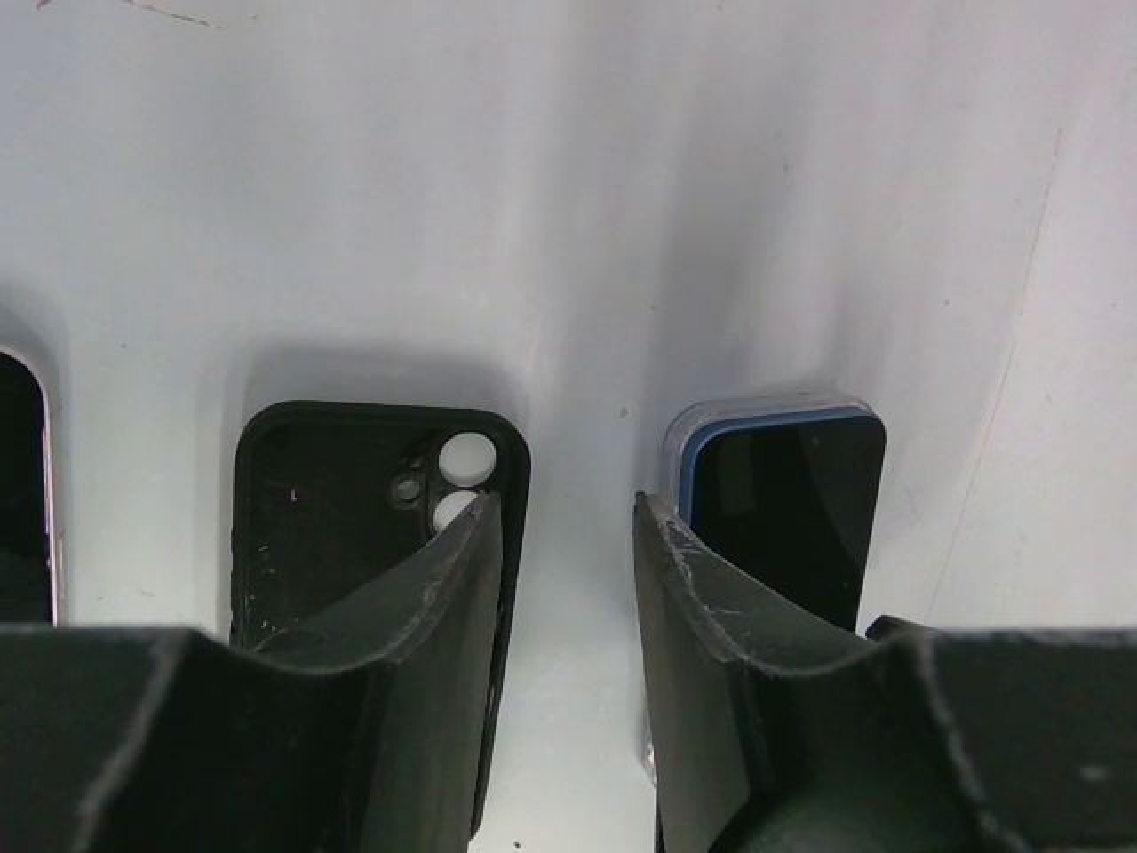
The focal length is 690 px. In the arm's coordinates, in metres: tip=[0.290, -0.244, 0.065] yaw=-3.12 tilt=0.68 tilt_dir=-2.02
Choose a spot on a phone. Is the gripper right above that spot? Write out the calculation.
Phone: pixel (29, 585)
Going straight down, the gripper lands at: (499, 441)
Error right in the picture ≈ -0.118 m
Error up in the picture ≈ -0.023 m
Picture right, in the arm's axes = (cos(yaw), sin(yaw)) = (cos(-3.12), sin(-3.12)) = (-1.000, -0.022)
Picture up, in the arm's axes = (-sin(yaw), cos(yaw)) = (0.022, -1.000)
Move = error right × picture right + error up × picture up = -0.118 × (-1.000, -0.022) + (-0.023) × (0.022, -1.000) = (0.117, 0.026) m
Target = tip + move = (0.290, -0.244) + (0.117, 0.026) = (0.407, -0.218) m
Distance to move = √(0.117² + 0.026²) = 0.120 m
Lined up (within 0.02 m)? 0.120 ≥ 0.02, so no
